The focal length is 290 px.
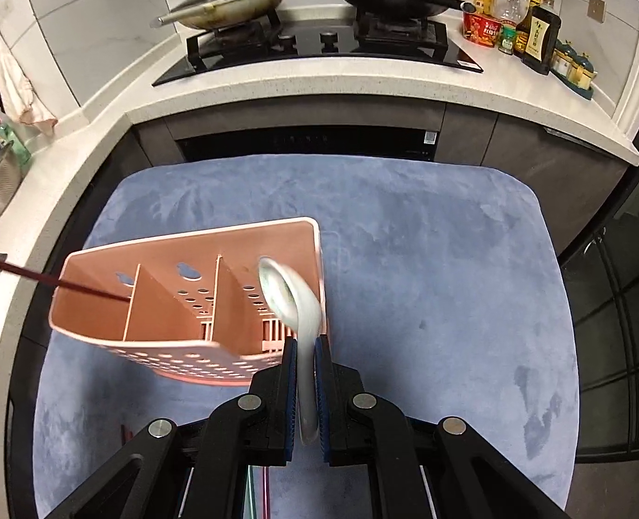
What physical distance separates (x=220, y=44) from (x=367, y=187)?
0.628 m

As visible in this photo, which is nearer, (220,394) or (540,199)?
(220,394)

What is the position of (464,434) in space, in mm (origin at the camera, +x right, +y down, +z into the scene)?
(40, 46, 60)

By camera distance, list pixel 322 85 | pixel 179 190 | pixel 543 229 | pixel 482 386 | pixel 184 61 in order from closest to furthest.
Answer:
pixel 482 386
pixel 543 229
pixel 179 190
pixel 322 85
pixel 184 61

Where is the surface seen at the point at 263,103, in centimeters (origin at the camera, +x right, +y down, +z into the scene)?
(-10.5, -30.8, 50.1)

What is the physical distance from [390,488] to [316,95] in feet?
1.855

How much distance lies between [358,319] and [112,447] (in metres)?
0.311

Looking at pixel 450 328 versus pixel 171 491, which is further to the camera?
pixel 450 328

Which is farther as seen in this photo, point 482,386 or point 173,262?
point 482,386

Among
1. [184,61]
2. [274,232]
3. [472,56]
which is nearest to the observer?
[274,232]

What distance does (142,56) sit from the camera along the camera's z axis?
61.6 centimetres

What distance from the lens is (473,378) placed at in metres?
0.231

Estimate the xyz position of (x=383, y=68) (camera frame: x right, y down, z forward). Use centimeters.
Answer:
(12.4, -36.0, 44.8)

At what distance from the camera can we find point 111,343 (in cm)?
12.2

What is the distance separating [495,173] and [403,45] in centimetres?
40.8

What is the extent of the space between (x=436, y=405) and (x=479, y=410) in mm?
46

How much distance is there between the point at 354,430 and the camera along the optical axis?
0.071 metres

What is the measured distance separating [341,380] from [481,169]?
1.324 ft

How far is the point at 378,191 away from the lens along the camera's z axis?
0.349 meters

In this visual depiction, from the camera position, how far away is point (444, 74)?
440 mm

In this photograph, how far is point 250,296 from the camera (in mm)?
214

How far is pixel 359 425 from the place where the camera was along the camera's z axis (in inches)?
2.87

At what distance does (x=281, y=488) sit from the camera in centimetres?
19.4
